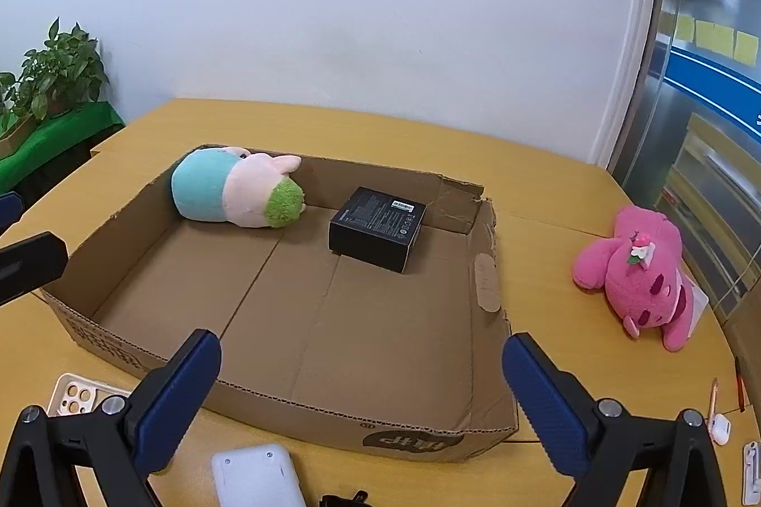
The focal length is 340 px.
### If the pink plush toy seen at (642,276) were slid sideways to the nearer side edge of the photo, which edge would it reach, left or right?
Right.

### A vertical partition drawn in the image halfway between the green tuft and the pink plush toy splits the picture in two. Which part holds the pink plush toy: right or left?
Right.

